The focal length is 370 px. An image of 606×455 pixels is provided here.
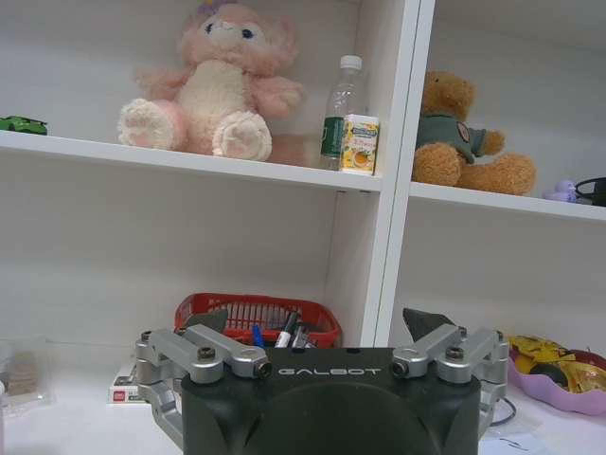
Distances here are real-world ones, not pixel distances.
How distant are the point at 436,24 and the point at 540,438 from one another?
28.02 inches

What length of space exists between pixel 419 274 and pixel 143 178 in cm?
55.4

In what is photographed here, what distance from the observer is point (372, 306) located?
0.48 meters

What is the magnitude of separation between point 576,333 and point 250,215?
750 mm

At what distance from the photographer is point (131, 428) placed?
45.8cm

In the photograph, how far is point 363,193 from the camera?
1.765ft

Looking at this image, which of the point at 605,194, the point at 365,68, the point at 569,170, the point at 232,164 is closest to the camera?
the point at 232,164

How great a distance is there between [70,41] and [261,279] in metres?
0.52

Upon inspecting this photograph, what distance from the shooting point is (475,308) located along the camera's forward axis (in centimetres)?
76.6

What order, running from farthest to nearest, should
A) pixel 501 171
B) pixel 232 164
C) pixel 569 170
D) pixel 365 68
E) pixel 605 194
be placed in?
pixel 569 170
pixel 605 194
pixel 365 68
pixel 501 171
pixel 232 164

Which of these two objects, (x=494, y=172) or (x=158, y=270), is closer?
(x=494, y=172)

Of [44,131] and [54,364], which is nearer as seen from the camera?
[44,131]

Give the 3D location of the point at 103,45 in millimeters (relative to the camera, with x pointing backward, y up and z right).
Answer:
(-623, 313, -330)

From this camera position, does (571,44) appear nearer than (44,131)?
No

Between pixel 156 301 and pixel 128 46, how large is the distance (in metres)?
0.45

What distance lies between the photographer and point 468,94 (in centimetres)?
59.8

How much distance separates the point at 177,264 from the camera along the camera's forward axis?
67.9 cm

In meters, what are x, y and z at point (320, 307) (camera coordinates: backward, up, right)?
(-0.681, -0.141, 0.040)

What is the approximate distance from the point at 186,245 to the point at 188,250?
0.033 ft

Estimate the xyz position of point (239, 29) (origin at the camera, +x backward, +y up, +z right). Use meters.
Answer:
(-0.544, 0.296, -0.087)

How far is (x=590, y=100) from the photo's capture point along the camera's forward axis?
0.75 m

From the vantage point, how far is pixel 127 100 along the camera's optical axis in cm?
63.7

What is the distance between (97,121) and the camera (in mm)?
635
